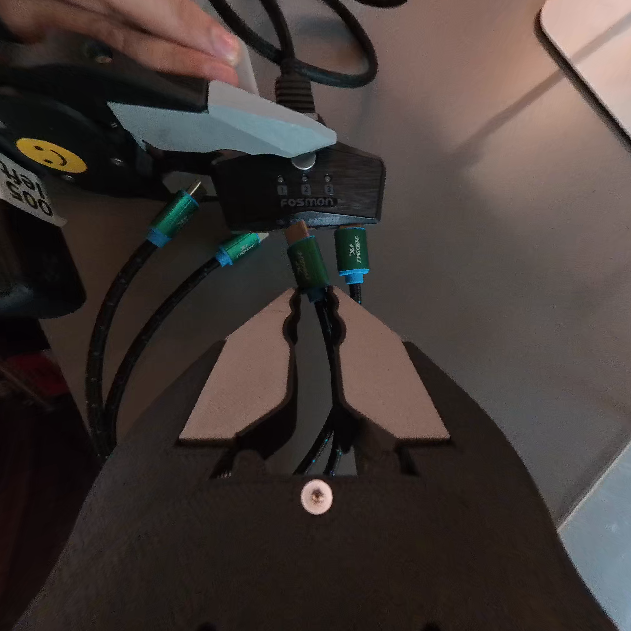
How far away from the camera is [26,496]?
22.2cm

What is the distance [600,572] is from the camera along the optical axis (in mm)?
168

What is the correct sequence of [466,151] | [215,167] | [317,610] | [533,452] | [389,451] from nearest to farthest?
[317,610]
[389,451]
[215,167]
[533,452]
[466,151]

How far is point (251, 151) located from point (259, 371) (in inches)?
4.57

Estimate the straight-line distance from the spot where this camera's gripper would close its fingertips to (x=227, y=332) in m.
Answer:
0.076

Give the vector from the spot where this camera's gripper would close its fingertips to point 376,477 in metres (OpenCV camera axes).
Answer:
(0.013, 0.046, -0.100)

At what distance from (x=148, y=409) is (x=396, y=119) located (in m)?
0.254

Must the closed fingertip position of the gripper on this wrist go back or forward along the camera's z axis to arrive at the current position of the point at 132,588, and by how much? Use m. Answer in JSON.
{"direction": "back", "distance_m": 0.114}

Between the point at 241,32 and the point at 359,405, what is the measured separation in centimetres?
20.8

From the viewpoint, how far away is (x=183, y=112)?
11.4cm

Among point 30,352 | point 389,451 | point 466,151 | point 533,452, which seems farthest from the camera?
point 30,352

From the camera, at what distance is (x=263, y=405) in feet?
0.234

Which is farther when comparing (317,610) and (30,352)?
(30,352)

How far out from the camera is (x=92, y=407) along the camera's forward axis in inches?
6.37

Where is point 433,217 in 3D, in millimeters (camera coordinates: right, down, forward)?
(90, -74, 200)

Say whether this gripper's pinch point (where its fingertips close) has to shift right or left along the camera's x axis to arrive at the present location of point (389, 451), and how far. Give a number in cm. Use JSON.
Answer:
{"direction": "right", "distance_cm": 1.8}

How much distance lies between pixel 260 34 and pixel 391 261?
220 mm

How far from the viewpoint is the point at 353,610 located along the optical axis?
0.038 metres

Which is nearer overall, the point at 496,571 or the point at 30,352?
the point at 496,571

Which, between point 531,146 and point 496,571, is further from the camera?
point 531,146

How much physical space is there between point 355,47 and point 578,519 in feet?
1.256

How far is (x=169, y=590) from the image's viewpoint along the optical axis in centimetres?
3.9

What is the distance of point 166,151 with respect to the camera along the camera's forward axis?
15.3 cm

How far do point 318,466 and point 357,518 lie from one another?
0.147 metres

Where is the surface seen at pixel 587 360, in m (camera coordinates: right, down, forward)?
(0.191, 0.032, 0.186)

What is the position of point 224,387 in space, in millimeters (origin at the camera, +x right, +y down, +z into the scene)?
(-26, 21, 77)

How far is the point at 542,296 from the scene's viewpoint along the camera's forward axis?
192 mm
